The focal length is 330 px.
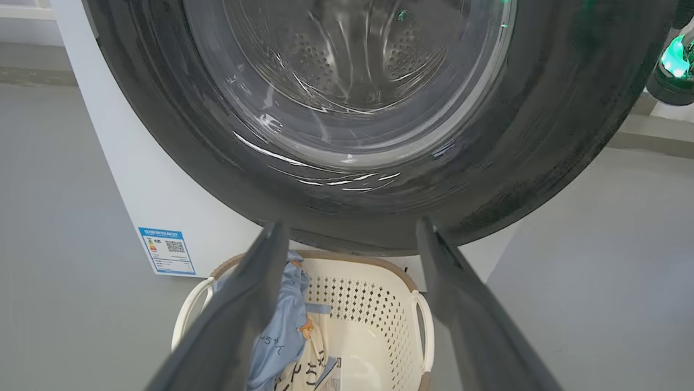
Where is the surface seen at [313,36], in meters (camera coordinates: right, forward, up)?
(-0.038, 0.357, 0.177)

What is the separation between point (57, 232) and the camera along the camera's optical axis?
0.652m

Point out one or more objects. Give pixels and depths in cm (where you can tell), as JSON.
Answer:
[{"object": "door", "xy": [571, 103]}, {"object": "white washing machine", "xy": [134, 190], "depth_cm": 46.0}, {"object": "basket", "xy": [376, 311], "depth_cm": 53.1}]

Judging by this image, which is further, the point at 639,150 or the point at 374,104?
the point at 639,150

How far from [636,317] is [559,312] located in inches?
6.21

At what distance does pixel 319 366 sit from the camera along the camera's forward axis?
0.462 metres

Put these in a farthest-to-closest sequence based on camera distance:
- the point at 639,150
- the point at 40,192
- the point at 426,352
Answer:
the point at 639,150 → the point at 40,192 → the point at 426,352

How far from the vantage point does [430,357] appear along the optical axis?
37.5 cm

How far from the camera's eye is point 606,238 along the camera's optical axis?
770 mm

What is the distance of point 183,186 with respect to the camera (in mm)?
450

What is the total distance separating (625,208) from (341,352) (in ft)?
2.888

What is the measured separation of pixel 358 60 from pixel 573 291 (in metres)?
0.619

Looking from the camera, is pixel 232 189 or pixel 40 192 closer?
pixel 232 189

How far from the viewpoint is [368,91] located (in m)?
0.390

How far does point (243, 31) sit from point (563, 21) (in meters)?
0.314

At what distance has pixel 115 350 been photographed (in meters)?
0.495

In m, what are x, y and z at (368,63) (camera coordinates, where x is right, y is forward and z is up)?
(0.025, 0.371, 0.152)

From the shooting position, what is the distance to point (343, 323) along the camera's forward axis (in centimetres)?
54.8
